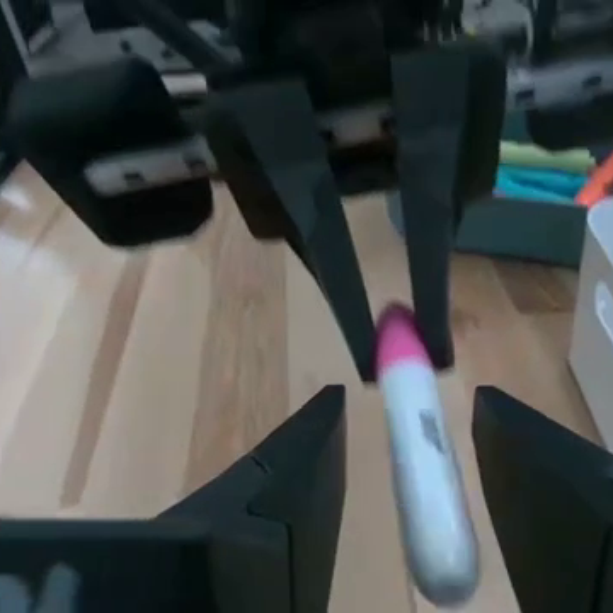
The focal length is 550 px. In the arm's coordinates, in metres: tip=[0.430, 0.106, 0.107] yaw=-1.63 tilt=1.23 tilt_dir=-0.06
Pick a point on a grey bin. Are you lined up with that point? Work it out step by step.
Grey bin: at (513, 229)
Where the gripper would land if it went straight down: (412, 402)
Error right in the picture ≈ 0.080 m
Error up in the picture ≈ 0.209 m
Picture right, in the arm's axes = (cos(yaw), sin(yaw)) = (cos(-1.63), sin(-1.63)) = (-0.059, -0.998)
Picture up, in the arm's axes = (-sin(yaw), cos(yaw)) = (0.998, -0.059)
Move = error right × picture right + error up × picture up = 0.080 × (-0.059, -0.998) + 0.209 × (0.998, -0.059) = (0.204, -0.092) m
Goal = tip + move = (0.430, 0.106) + (0.204, -0.092) = (0.634, 0.014) m
Distance to move = √(0.204² + (-0.092)²) = 0.224 m
Lined up (within 0.02 m)? 0.224 ≥ 0.02, so no
